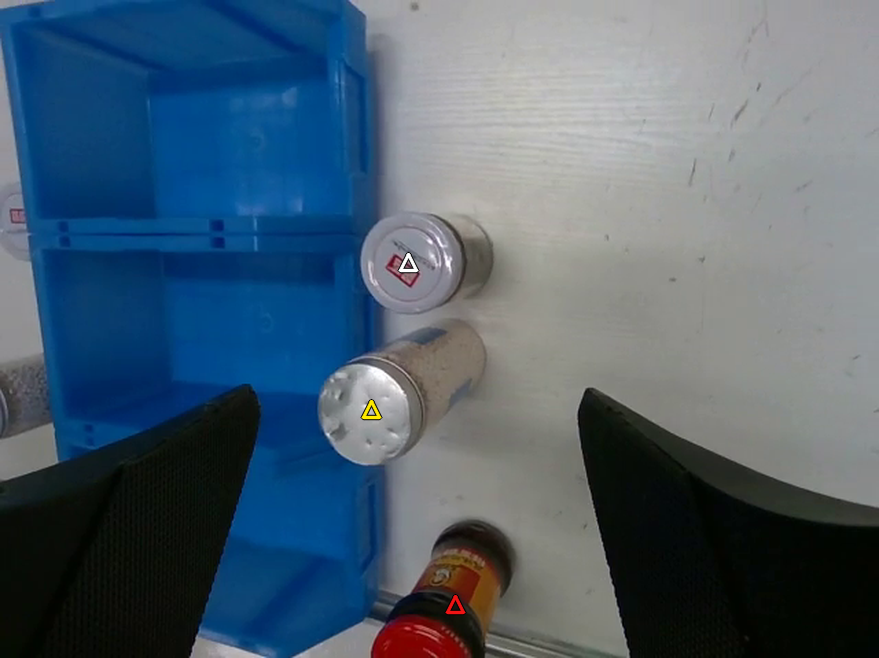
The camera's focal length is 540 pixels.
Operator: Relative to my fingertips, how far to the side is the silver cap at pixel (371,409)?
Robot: My estimate is 3.0 centimeters to the left.
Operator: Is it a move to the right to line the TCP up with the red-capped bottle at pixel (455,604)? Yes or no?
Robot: yes
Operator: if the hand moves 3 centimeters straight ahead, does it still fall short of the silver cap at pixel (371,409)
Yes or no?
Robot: yes
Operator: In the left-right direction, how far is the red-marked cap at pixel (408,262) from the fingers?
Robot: Just about 1.3 centimeters to the left.
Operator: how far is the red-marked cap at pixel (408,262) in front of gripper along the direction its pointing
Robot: About 15.4 centimeters, forward only.
